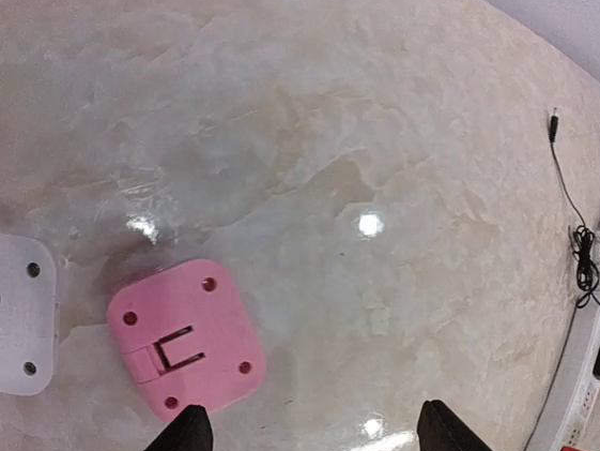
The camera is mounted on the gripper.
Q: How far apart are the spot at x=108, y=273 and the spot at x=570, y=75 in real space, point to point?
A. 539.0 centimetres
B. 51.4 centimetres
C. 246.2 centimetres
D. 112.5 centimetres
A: B. 51.4 centimetres
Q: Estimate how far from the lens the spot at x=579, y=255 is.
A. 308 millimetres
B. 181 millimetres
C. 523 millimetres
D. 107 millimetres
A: A. 308 millimetres
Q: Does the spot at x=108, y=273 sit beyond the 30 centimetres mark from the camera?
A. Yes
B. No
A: B. No
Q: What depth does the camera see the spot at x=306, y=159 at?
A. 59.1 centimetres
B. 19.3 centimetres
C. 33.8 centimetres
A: B. 19.3 centimetres
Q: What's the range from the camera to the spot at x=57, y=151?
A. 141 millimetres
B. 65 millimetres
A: A. 141 millimetres
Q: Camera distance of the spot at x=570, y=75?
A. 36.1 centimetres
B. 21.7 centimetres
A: A. 36.1 centimetres
